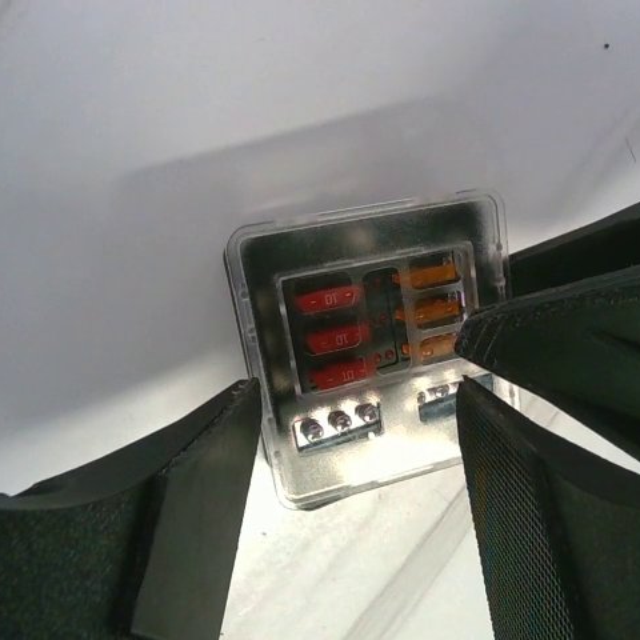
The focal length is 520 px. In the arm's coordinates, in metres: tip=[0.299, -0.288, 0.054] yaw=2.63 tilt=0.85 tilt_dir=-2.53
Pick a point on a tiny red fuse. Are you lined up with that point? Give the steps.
Tiny red fuse: pixel (327, 340)
Going straight down, the gripper lands at: (315, 372)
Offset right in the image ~ 0.003 m
Offset up in the image ~ 0.011 m
Image right, in the arm's axes = (cos(yaw), sin(yaw)) = (cos(2.63), sin(2.63)) = (-0.872, 0.490)
Image up, in the arm's axes = (-sin(yaw), cos(yaw)) = (-0.490, -0.872)
Move = offset right * image right + offset up * image up = 0.003 * (-0.872, 0.490) + 0.011 * (-0.490, -0.872) = (-0.008, -0.008) m
New position = tip + move = (0.299, -0.288) + (-0.008, -0.008) = (0.291, -0.296) m
Length of the move = sqrt((-0.008)**2 + (-0.008)**2) = 0.011 m
Lined up (within 0.02 m)? 0.011 < 0.02, so yes
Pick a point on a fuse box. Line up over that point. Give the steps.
Fuse box: pixel (354, 300)
Going straight down, the gripper lands at: (315, 372)
Offset right in the image ~ 0.012 m
Offset up in the image ~ 0.023 m
Image right, in the arm's axes = (cos(yaw), sin(yaw)) = (cos(2.63), sin(2.63)) = (-0.872, 0.490)
Image up, in the arm's axes = (-sin(yaw), cos(yaw)) = (-0.490, -0.872)
Move = offset right * image right + offset up * image up = 0.012 * (-0.872, 0.490) + 0.023 * (-0.490, -0.872) = (-0.022, -0.014) m
New position = tip + move = (0.299, -0.288) + (-0.022, -0.014) = (0.277, -0.302) m
Length of the move = sqrt((-0.022)**2 + (-0.014)**2) = 0.026 m
Already lined up (within 0.02 m)? 0.026 >= 0.02, so no
